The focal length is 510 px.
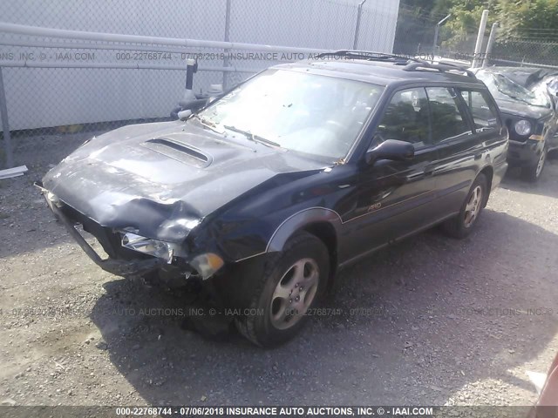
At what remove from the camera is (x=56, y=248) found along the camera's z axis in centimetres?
434

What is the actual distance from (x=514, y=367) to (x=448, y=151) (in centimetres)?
194

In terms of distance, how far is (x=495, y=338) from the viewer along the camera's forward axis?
150 inches

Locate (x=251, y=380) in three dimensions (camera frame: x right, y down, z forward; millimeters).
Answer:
(-163, 1014, 3027)

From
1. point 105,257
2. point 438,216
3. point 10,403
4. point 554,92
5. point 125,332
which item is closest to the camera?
point 10,403

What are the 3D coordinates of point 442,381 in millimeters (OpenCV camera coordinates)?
(1035, 1095, 3236)

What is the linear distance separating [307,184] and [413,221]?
5.02ft

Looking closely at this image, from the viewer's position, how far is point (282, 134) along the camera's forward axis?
3.80 m

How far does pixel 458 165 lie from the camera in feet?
15.7

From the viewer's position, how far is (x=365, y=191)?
362 centimetres

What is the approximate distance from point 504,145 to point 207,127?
3.57 m

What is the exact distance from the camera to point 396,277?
454cm

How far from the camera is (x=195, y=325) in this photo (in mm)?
3350

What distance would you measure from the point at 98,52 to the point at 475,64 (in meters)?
11.2

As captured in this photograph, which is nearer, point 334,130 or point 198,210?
point 198,210

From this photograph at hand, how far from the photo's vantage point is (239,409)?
2.80 m

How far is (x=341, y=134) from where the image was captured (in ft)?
12.2

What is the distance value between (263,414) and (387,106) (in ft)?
7.76

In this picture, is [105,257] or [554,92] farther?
[554,92]

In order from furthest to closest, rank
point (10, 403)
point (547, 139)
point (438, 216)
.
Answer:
point (547, 139) > point (438, 216) > point (10, 403)

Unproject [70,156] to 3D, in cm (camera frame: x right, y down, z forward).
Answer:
(-147, -37, 361)

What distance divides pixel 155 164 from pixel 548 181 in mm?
7754

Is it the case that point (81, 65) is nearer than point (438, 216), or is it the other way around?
point (438, 216)
